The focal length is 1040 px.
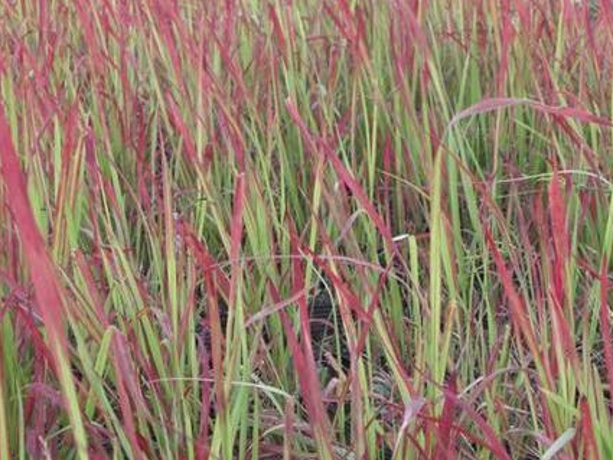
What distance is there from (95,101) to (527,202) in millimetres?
598

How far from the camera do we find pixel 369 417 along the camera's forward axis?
2.77ft

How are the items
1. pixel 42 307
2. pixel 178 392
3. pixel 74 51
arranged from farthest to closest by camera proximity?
pixel 74 51
pixel 178 392
pixel 42 307

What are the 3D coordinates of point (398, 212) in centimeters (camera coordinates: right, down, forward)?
(12, -2, 138)

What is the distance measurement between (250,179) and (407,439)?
41cm

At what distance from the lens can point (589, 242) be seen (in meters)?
1.29

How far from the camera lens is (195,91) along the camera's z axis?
1.40m

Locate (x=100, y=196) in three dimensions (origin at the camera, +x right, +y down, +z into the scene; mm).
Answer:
(-250, -40, 1246)

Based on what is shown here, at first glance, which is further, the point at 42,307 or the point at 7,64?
the point at 7,64

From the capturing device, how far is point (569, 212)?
123 centimetres

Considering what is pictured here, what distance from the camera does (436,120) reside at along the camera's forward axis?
1.43 m

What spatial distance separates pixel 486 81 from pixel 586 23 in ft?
0.57

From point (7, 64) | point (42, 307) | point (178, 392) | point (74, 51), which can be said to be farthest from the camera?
point (74, 51)

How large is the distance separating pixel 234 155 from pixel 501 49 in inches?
20.0

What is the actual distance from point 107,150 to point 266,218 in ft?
0.87

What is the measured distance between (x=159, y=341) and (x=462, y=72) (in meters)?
0.82

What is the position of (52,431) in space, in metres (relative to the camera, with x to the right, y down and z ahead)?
(-0.22, 0.18, 0.90)

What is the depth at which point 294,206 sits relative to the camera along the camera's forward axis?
138 centimetres

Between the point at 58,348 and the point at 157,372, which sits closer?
the point at 58,348

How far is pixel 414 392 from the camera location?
2.67ft

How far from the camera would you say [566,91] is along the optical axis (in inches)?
53.5

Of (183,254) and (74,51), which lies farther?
(74,51)

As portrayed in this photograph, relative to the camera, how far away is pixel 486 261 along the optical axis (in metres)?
1.10
